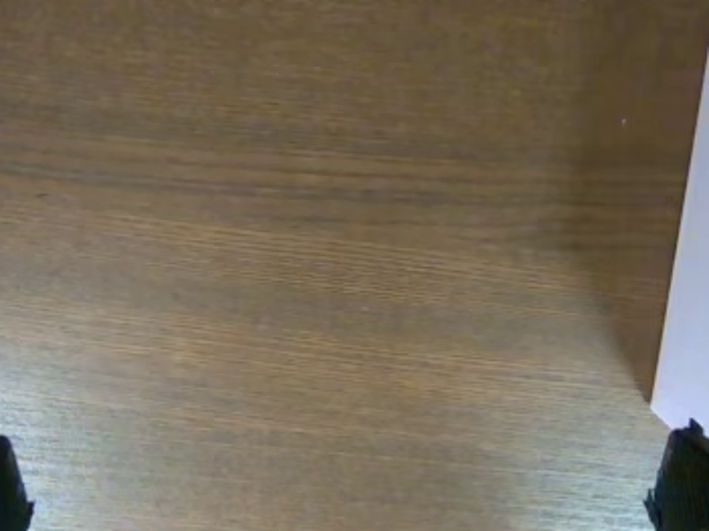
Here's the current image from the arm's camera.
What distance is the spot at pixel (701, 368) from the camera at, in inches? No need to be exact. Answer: Close to 11 inches.
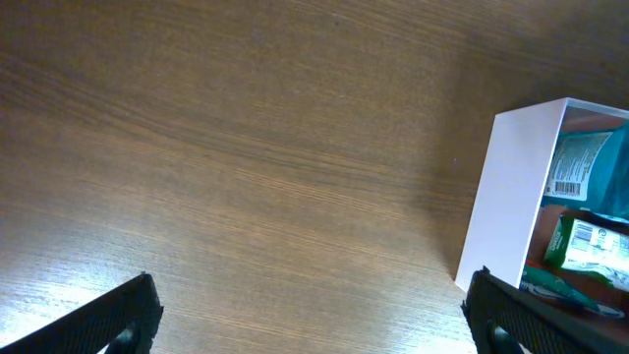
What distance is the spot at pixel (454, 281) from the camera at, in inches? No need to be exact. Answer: Close to 14 inches.
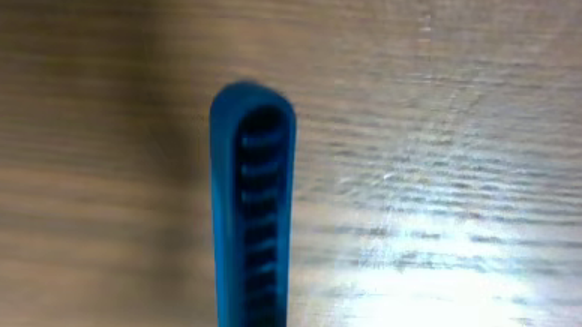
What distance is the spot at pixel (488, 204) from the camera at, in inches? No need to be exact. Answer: Close to 5 inches.
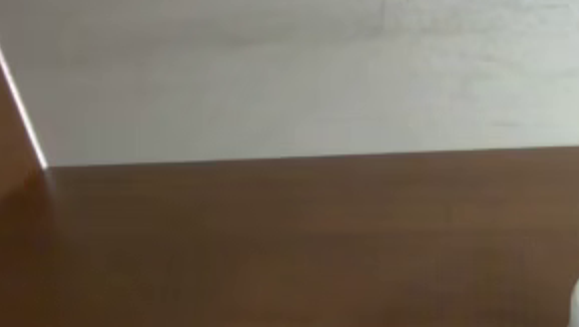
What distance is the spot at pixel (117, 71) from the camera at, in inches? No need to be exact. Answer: Close to 29 inches.
